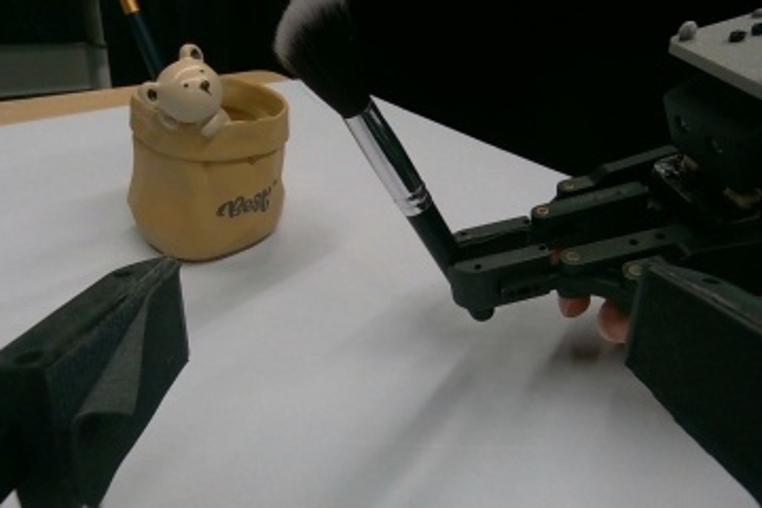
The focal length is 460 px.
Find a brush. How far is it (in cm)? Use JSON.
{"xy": [316, 39], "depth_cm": 12.7}
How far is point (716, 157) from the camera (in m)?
0.16
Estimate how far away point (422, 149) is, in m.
0.44
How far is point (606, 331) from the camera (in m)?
0.18
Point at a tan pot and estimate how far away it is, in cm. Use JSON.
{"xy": [206, 193], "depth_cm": 22.4}
